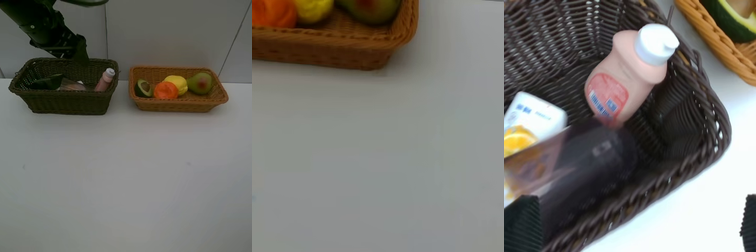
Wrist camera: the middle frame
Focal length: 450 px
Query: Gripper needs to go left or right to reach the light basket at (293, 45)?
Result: left
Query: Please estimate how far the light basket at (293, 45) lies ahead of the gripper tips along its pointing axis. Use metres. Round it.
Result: 0.39
